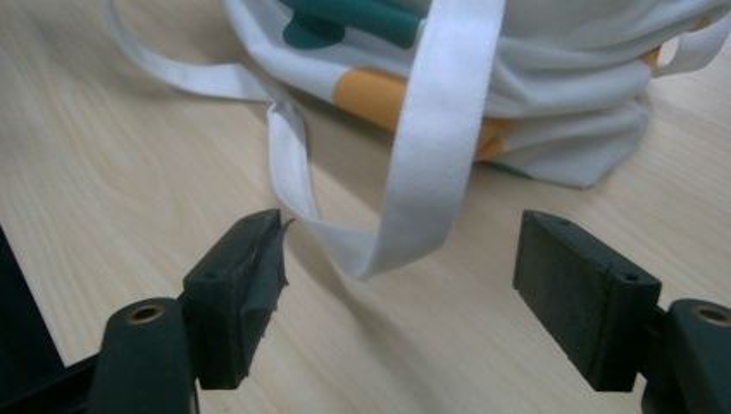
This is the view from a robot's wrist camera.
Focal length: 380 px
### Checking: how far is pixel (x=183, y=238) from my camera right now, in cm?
18.7cm.

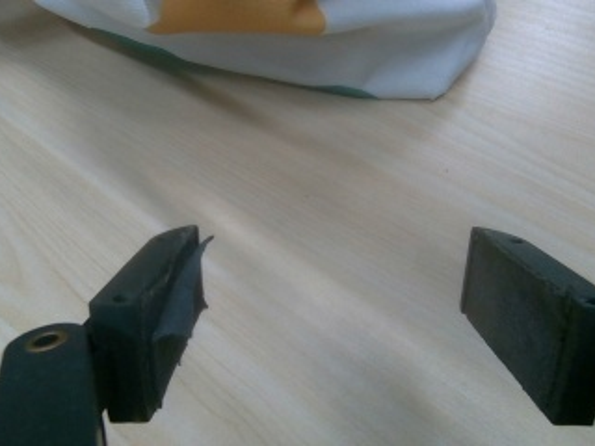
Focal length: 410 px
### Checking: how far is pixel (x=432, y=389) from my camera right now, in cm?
12.7cm.

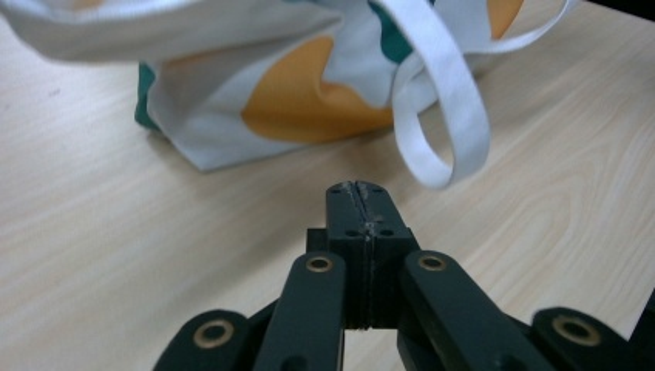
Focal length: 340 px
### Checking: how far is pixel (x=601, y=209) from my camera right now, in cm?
22.3cm.

